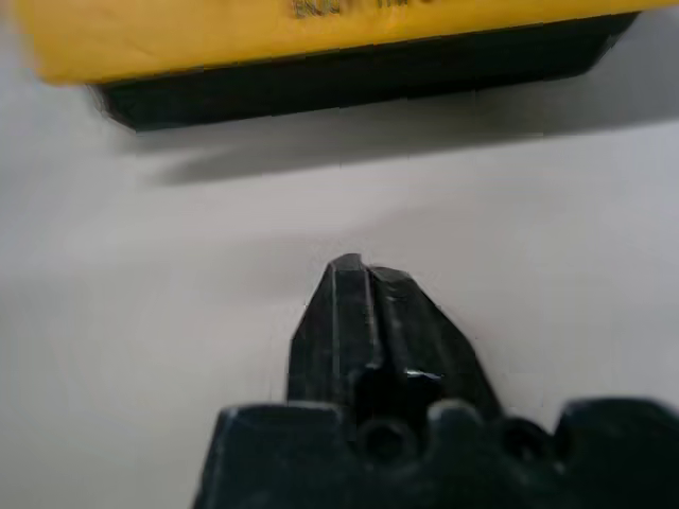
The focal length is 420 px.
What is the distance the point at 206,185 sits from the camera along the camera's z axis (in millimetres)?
154

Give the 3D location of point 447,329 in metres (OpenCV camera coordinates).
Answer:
(0.019, 0.013, 0.071)

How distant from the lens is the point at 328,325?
7.0 centimetres

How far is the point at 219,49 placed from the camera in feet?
0.398

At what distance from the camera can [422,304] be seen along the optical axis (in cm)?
7.4

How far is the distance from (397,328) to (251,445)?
2.9cm

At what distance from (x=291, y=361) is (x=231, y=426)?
1.5cm

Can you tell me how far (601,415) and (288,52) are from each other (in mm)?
118

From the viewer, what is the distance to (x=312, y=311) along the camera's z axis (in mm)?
75

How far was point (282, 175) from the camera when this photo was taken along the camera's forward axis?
0.497ft

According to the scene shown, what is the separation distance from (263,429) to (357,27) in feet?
0.371

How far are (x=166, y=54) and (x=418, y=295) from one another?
10.3 cm

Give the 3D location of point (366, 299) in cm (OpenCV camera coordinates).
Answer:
(0.5, 0.8, 7.4)

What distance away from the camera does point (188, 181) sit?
0.156m

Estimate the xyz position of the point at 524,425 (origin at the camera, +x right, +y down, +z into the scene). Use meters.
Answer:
(0.027, 0.025, 0.060)

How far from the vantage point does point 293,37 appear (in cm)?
12.2

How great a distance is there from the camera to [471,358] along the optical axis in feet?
0.222
